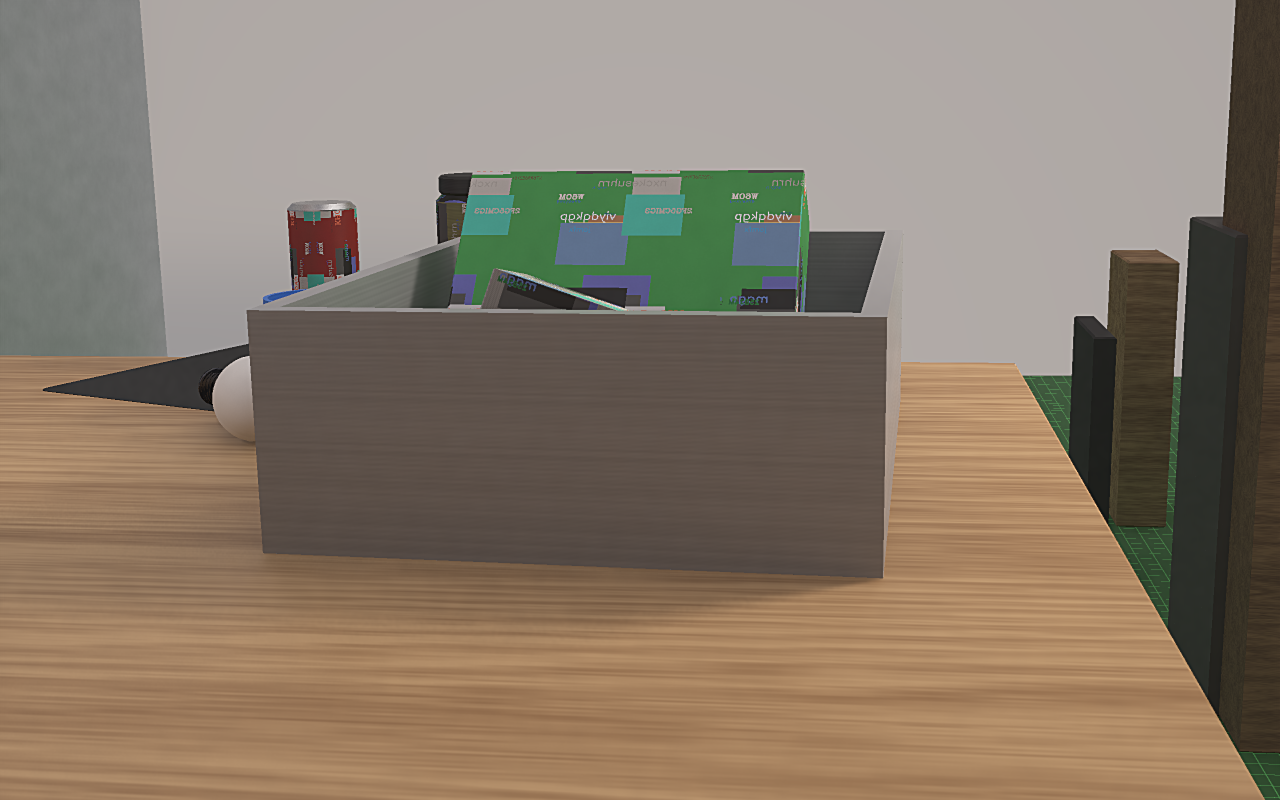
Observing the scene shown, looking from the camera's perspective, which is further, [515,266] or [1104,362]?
[1104,362]

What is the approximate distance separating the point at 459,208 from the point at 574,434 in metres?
0.536

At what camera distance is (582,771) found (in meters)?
0.518

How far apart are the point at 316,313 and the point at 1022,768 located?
38.9cm

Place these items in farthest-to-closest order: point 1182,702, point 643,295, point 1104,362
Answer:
point 1104,362 > point 643,295 > point 1182,702

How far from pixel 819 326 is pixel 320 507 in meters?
0.256

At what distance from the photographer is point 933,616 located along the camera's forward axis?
660mm

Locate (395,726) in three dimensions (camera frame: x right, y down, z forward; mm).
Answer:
(-87, 116, 557)

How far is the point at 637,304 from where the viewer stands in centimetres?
90.6

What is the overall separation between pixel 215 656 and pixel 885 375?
308 millimetres

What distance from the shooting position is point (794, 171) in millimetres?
933

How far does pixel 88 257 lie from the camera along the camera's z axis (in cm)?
538.1

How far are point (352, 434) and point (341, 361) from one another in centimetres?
3.5

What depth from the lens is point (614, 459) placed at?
2.369ft

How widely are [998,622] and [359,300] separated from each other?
15.46 inches

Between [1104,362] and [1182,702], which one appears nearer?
[1182,702]

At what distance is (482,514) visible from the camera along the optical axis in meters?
0.739

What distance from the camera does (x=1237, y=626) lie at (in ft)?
8.075

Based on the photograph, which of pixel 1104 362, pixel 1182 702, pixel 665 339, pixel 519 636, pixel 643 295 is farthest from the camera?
pixel 1104 362

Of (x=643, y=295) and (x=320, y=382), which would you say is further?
(x=643, y=295)

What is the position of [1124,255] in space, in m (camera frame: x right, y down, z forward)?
(1.135, -0.339, 3.660)

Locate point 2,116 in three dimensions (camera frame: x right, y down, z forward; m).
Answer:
(-1.977, -0.879, 4.844)

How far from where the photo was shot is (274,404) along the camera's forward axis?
0.747 m
